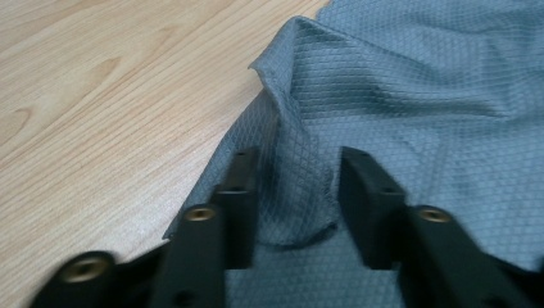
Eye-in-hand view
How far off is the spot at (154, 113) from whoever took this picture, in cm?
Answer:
around 13.8 centimetres
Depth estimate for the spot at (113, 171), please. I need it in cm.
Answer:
around 12.7 centimetres
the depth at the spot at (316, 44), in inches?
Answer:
around 4.4 inches
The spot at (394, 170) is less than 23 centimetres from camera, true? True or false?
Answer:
true
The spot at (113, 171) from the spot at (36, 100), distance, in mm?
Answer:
around 65 millimetres
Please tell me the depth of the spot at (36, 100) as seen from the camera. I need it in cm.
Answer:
around 14.5 centimetres
